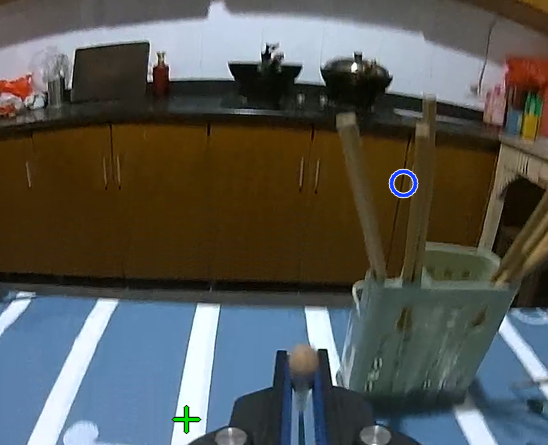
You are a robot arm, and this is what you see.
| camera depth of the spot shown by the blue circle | 4.8 ft |
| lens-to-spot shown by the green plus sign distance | 1.0 ft |
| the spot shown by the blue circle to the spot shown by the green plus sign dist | 4.4 ft |
